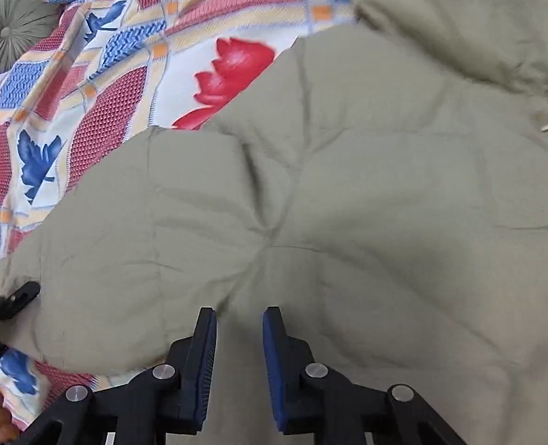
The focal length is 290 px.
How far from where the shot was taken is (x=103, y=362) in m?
0.145

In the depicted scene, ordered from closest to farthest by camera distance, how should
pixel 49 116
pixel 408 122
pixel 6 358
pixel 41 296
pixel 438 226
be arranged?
pixel 438 226 → pixel 408 122 → pixel 41 296 → pixel 6 358 → pixel 49 116

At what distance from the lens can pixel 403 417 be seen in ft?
0.188

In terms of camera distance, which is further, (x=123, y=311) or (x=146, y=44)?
(x=146, y=44)

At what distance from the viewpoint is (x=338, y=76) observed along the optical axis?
15.6 centimetres

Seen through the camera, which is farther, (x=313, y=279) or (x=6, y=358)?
(x=6, y=358)

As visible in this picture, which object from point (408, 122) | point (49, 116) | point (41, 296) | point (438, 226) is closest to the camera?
point (438, 226)

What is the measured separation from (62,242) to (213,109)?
0.163 metres

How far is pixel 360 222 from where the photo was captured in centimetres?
12.9

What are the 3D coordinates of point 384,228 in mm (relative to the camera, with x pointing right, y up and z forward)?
(50, -2, 125)

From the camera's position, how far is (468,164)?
120mm

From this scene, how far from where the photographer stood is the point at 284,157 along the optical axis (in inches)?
6.05

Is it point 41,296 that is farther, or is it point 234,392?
point 41,296

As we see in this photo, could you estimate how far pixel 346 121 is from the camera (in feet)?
0.491

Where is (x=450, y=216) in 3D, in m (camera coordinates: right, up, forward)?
(0.082, 0.004, 0.116)

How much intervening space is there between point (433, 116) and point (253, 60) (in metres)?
0.165

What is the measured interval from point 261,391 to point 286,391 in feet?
0.190

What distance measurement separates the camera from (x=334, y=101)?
0.500 ft

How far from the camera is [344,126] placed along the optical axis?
0.150m

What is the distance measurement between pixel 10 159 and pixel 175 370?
0.463 meters

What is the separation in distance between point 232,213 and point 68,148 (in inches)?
10.68

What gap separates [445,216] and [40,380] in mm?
402

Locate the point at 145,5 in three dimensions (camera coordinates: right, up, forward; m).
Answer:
(-0.166, 0.315, 0.293)
